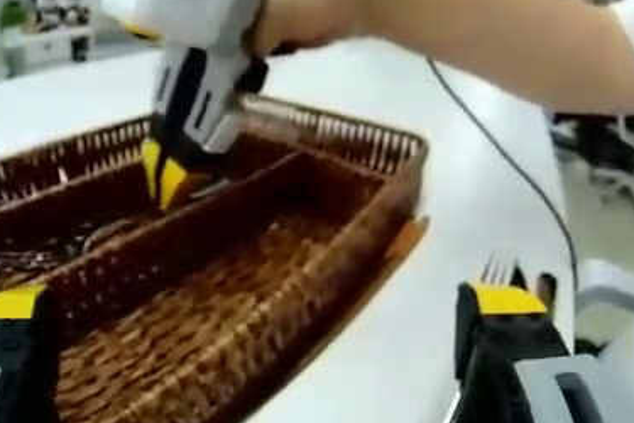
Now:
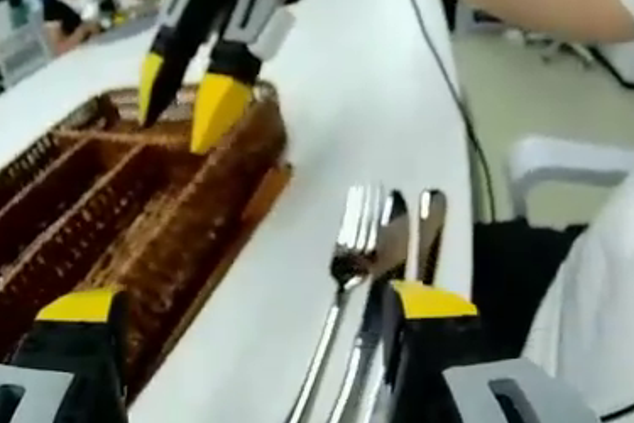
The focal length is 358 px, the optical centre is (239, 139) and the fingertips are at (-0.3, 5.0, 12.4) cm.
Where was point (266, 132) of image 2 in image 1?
[416, 180]
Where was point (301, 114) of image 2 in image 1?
[432, 175]
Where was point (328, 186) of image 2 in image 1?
[463, 244]
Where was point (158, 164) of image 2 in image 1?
[302, 177]
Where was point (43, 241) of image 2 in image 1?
[144, 229]
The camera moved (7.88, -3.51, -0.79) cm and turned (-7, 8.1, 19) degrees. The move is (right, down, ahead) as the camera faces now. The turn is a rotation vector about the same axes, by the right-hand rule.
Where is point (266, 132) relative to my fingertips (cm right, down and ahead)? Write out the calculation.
Same point in image 1: (416, 180)
Lens distortion: too large to triangulate
Depth ~ 28.2 cm
Right of the camera = (x - centre x) * depth / focal length = (266 - 239) * 28.2 / 358 = 2.1 cm
Down from the camera = (y - centre y) * depth / focal length = (132 - 139) * 28.2 / 358 = -0.6 cm
From the fingertips = (right, down, depth) - fingertips = (2.1, -0.6, 28.2) - (-0.3, 5.0, 12.4) = (2.4, -5.6, 15.8) cm
Between the fingers? no
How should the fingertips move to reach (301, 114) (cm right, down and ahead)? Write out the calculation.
Same point in image 1: (432, 175)
Lens distortion: too large to triangulate
Depth ~ 35.1 cm
Right of the camera = (x - centre x) * depth / focal length = (301 - 239) * 35.1 / 358 = 6.1 cm
Down from the camera = (y - centre y) * depth / focal length = (114 - 139) * 35.1 / 358 = -2.5 cm
From the fingertips = (right, down, depth) - fingertips = (6.1, -2.5, 35.1) - (-0.3, 5.0, 12.4) = (6.4, -7.5, 22.7) cm
Between the fingers? no
